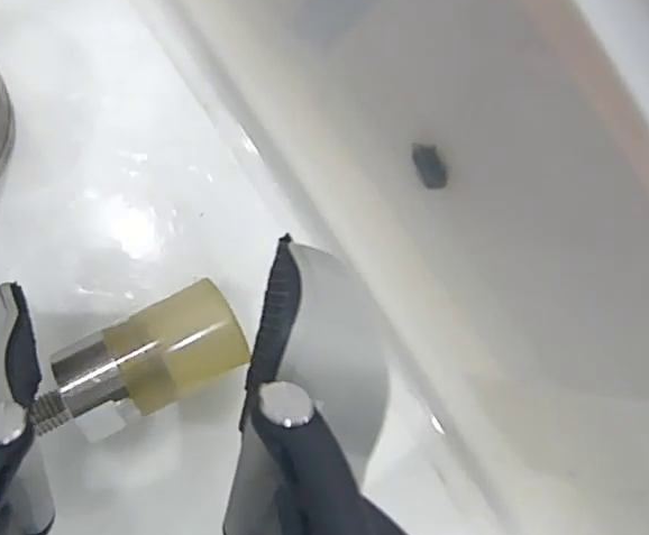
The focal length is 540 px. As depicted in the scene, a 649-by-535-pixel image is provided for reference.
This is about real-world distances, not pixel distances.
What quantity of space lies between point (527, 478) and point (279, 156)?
0.381ft

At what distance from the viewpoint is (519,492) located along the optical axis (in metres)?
0.18

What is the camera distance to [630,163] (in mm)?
87

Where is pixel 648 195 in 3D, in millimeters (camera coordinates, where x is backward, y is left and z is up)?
(-88, -44, 10)

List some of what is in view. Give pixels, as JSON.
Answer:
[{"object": "small stud", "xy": [140, 369]}]

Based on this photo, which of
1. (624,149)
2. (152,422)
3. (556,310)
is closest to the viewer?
(624,149)

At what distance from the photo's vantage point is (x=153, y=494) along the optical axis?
142 mm

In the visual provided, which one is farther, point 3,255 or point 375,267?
point 375,267

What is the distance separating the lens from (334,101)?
0.14 metres

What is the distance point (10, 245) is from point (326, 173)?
0.299 feet

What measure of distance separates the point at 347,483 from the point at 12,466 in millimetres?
49

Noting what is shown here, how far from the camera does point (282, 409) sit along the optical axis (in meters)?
0.09

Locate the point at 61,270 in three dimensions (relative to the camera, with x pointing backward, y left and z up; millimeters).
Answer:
(-135, 72, -1)

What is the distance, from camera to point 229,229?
0.15 metres

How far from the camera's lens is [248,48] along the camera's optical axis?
0.15 m

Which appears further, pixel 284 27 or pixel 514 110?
pixel 284 27

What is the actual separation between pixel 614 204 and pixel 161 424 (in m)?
0.11

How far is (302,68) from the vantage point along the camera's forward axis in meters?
0.15
